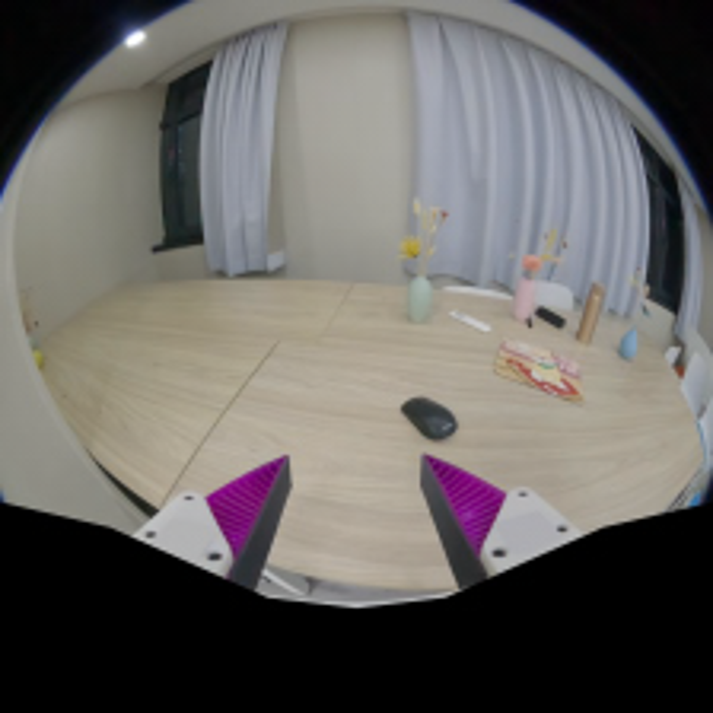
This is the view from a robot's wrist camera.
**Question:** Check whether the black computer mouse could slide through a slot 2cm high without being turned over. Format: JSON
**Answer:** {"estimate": false}

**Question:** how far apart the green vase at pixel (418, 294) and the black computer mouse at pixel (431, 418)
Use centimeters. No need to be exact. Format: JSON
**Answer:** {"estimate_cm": 40}

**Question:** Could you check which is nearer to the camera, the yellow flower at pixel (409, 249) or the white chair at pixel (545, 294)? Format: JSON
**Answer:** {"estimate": "yellow flower"}

